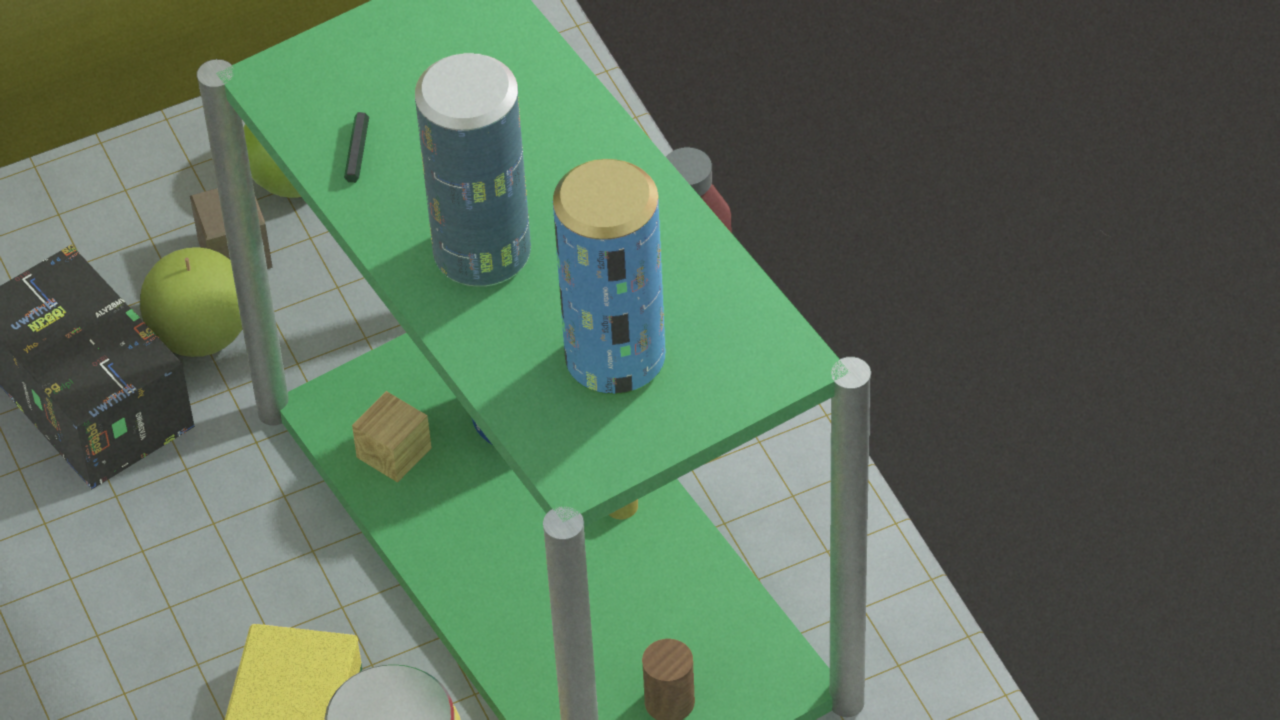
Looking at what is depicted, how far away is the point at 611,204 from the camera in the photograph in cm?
198.7

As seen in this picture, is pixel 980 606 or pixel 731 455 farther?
pixel 980 606

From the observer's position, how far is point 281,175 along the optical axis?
2.550m

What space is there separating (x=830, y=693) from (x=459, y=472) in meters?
0.279

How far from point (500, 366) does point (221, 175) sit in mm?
279

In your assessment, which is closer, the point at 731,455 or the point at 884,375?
the point at 731,455

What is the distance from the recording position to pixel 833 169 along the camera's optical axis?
3.643 meters

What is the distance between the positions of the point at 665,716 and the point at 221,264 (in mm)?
423

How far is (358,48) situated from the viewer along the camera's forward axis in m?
2.244

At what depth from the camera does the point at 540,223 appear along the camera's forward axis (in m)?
2.158

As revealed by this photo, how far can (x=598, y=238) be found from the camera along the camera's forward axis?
6.492 feet

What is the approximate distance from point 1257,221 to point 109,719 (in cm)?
155.9

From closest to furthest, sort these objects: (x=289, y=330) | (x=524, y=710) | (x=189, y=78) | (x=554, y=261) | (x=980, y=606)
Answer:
(x=554, y=261) → (x=524, y=710) → (x=289, y=330) → (x=189, y=78) → (x=980, y=606)

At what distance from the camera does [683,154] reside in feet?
7.848

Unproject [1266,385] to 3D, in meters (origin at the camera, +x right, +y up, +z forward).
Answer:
(0.548, -0.022, 3.468)

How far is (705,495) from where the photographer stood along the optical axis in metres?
2.427

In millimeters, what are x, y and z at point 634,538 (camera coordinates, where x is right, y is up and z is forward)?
(-3, -108, 2392)
